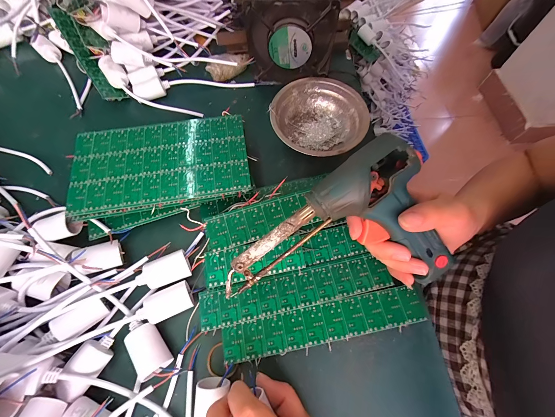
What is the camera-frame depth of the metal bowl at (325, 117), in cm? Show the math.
Edges: (269, 117), (370, 117)
Real size parallel to the image plane: about 13.9 cm
Size in the image = 370 - 269 = 101 px
Focal length: about 250 px
Depth = focal length * real size / size in the image = 250 * 13.9 / 101 = 34.4 cm
